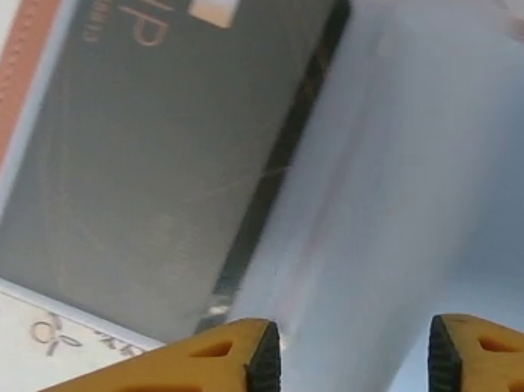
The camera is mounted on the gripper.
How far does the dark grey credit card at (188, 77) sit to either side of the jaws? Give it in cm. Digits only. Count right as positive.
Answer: -3.5
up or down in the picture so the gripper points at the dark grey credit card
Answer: up
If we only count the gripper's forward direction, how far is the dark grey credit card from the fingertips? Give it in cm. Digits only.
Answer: 5.1
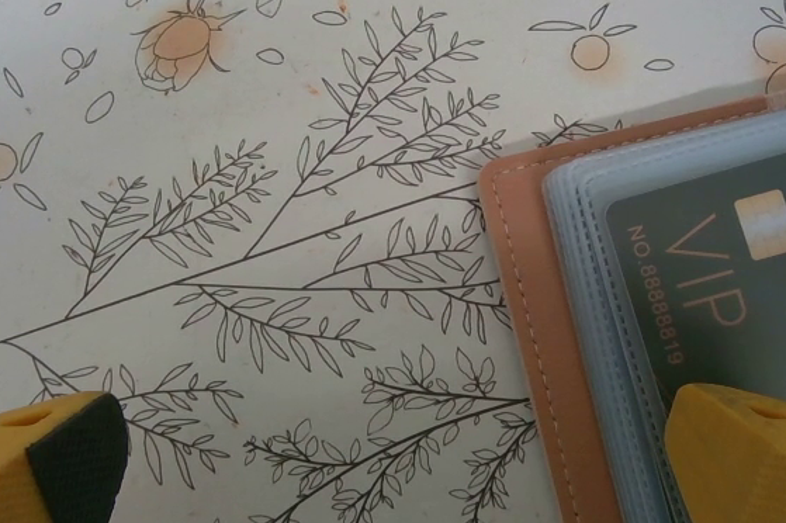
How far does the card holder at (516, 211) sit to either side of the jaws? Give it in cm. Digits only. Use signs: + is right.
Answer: 2.5
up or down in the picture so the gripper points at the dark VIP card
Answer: up
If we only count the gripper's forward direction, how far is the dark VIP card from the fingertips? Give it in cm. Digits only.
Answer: 1.6
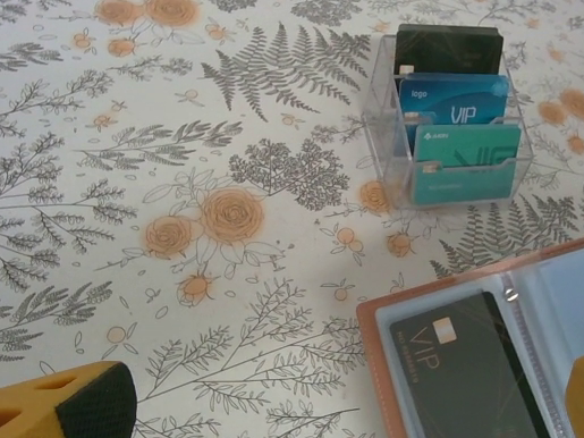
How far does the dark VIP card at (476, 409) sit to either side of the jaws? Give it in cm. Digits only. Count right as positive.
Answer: 6.0
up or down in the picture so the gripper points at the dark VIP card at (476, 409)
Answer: down
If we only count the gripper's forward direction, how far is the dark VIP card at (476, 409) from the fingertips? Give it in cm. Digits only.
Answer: 7.6
